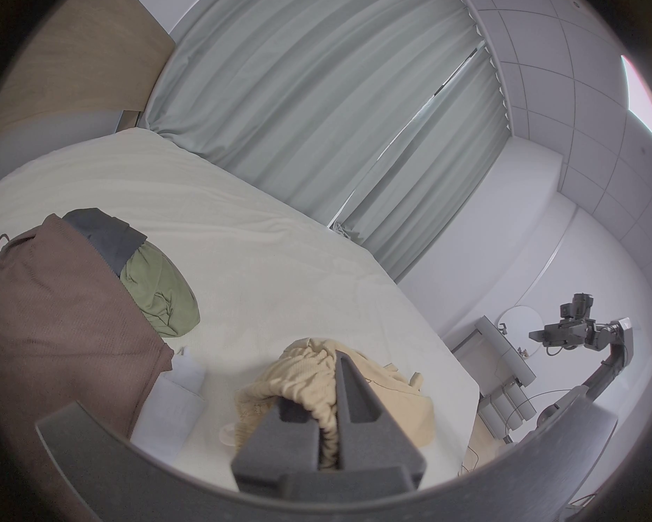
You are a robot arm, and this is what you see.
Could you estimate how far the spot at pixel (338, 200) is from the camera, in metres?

1.318m.

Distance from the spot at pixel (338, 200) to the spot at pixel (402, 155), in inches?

25.2in.

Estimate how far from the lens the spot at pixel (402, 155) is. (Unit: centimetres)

124.0cm.

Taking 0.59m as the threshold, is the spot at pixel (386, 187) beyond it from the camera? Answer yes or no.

Yes.

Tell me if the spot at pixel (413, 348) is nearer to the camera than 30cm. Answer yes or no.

No.

